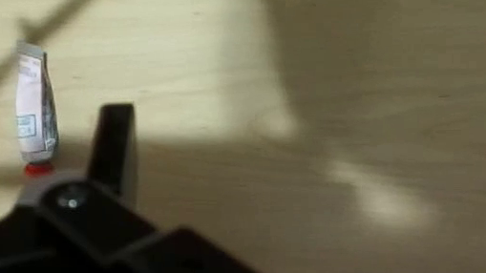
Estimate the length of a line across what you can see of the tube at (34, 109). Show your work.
Real size ~ 7.7 cm
Edges: (27, 43), (42, 173)
Apparent size = sqrt((42 - 27)**2 + (173 - 43)**2) = 131 px
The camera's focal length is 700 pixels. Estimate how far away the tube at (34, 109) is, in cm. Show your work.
Depth = focal length * real size / apparent size = 700 * 7.7 / 131 = 41.1 cm
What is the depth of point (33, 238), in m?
0.113
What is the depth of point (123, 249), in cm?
9.6
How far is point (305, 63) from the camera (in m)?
0.402
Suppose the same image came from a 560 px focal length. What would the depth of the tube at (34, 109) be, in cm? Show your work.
Depth = focal length * real size / apparent size = 560 * 7.7 / 131 = 32.9 cm
